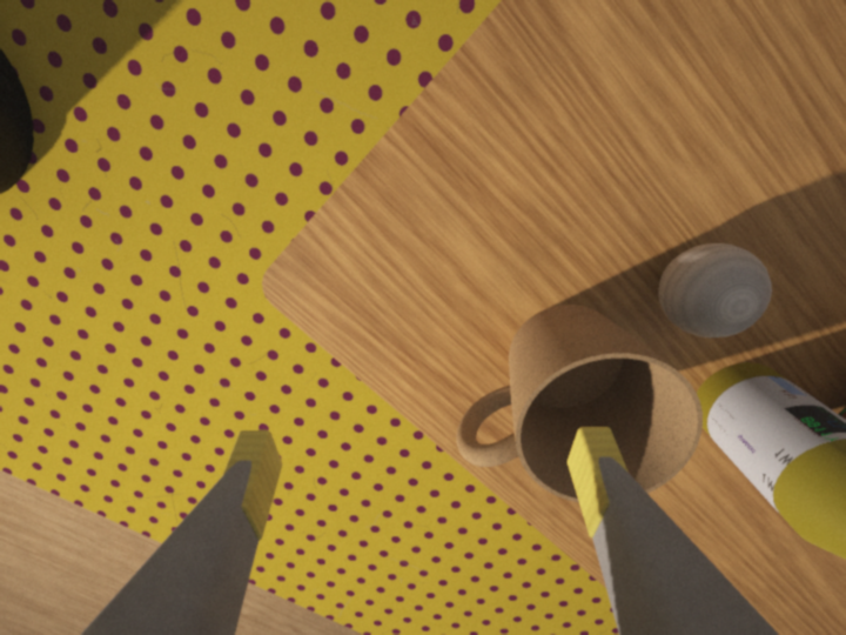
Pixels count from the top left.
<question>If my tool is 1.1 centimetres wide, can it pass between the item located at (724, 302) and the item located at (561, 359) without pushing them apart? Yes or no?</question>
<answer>Yes</answer>
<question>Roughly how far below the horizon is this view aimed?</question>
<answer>68 degrees</answer>
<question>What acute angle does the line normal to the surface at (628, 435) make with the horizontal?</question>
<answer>5 degrees</answer>
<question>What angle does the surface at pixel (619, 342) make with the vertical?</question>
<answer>4 degrees</answer>
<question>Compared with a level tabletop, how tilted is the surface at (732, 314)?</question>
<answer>11 degrees</answer>
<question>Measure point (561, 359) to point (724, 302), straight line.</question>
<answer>7.5 centimetres</answer>
